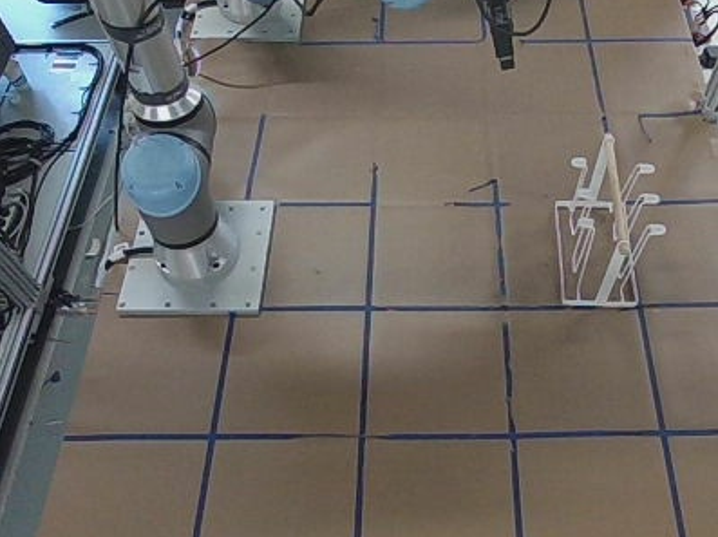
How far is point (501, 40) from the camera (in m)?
0.97
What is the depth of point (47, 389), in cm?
199.7
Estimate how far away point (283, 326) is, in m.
1.16
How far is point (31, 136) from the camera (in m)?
2.30
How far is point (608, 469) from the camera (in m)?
1.03
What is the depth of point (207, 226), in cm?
111.8
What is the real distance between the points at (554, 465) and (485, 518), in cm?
13.6
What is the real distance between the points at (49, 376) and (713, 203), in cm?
188.5
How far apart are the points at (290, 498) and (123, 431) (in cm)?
29.7
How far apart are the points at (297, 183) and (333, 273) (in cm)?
23.7
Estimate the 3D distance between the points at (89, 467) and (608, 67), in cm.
131.3
